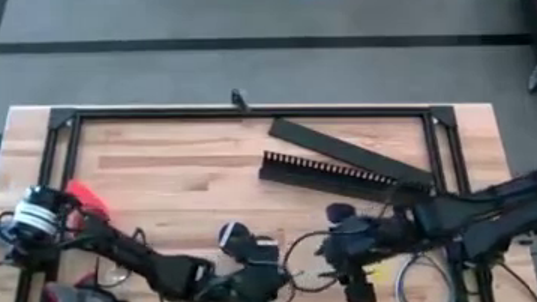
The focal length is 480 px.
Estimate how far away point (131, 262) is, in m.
0.731
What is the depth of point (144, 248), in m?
0.751
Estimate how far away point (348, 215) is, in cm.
87.7
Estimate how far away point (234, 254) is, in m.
0.938
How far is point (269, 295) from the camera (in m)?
0.885
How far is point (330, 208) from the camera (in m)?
0.879
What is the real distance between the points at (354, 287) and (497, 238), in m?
0.289
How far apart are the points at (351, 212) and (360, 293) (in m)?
0.152
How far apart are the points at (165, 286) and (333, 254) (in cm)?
27.9
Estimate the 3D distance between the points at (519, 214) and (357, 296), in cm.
31.7
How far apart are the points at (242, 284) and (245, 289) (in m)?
0.009
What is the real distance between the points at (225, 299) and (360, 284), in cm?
23.8
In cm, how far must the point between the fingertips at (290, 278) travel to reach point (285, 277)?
1.8
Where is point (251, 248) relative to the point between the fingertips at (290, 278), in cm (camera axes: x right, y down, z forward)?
-7.9, -6.7, -4.8
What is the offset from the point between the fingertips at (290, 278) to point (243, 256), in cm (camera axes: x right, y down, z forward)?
-9.3, -5.2, -4.3
